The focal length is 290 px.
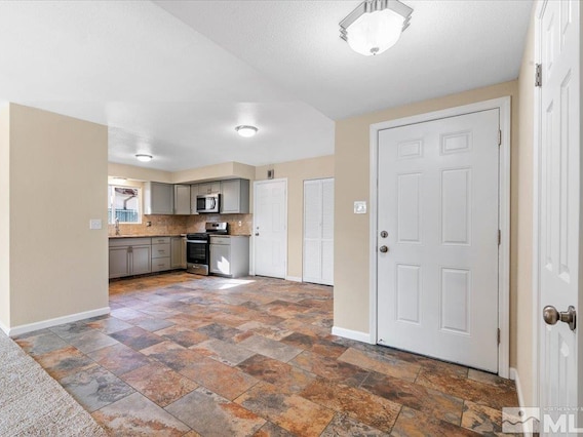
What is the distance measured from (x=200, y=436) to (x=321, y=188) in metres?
4.56

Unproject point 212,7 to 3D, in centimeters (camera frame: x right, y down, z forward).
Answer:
(-40, -106, 146)

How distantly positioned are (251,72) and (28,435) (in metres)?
2.72

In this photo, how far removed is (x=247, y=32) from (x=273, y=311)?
317 cm

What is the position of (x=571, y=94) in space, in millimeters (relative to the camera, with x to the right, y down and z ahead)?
(808, -359, 879)

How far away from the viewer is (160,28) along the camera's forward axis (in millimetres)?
1786

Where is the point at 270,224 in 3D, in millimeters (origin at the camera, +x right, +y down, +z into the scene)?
(-470, 121, 6302)

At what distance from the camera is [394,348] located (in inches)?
109

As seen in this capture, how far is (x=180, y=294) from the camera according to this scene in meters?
4.67

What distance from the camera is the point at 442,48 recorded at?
1.87m

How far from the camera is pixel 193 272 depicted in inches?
264

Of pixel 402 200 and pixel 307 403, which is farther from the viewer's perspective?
pixel 402 200

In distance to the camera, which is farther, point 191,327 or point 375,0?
point 191,327

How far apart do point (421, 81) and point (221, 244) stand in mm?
5025

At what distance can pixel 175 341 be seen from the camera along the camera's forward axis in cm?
282

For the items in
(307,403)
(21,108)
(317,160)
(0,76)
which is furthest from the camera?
(317,160)

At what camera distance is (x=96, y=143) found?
11.6 ft

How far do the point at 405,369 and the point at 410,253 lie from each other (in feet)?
3.15

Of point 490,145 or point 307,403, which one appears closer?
point 307,403

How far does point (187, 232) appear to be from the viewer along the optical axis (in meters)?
7.69

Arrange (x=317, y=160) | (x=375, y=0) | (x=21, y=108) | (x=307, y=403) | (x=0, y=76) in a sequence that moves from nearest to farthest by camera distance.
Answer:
1. (x=375, y=0)
2. (x=307, y=403)
3. (x=0, y=76)
4. (x=21, y=108)
5. (x=317, y=160)

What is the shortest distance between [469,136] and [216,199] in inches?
206

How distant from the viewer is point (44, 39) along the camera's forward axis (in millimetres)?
1875
